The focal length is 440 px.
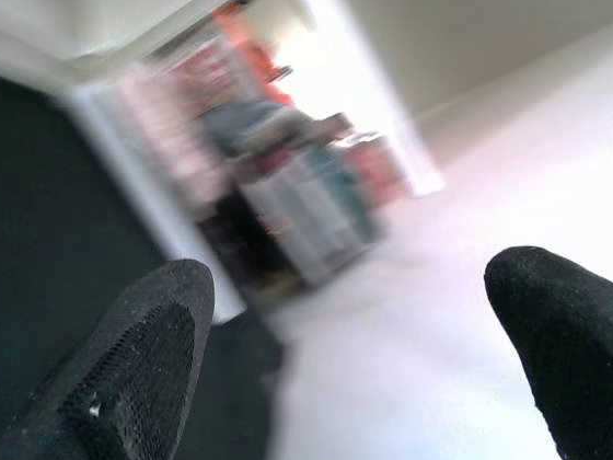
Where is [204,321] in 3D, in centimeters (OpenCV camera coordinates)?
(-2.1, 1.9, 9.3)

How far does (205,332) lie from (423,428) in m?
0.411

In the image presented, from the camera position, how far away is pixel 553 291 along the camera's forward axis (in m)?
0.076

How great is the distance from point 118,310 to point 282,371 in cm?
71.9

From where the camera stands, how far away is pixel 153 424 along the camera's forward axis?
7.0cm

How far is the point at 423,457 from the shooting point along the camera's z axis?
41.1 cm

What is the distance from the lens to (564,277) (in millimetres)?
78

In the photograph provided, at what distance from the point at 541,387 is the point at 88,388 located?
0.245 ft

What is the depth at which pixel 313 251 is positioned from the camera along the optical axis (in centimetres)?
116.2

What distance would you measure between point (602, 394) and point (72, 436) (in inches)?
2.91

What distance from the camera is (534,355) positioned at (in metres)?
0.082

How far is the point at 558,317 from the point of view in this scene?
0.244 ft

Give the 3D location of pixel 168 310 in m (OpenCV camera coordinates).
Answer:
(-0.023, 0.013, 0.076)

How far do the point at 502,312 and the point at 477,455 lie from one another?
1.135 feet

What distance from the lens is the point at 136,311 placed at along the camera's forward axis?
73mm

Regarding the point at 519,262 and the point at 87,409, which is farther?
the point at 519,262

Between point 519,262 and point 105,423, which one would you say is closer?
point 105,423

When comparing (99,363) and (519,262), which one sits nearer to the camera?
(99,363)

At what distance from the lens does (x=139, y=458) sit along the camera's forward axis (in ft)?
0.218

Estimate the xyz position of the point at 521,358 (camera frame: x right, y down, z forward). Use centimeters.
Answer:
(4.2, 2.5, 8.8)
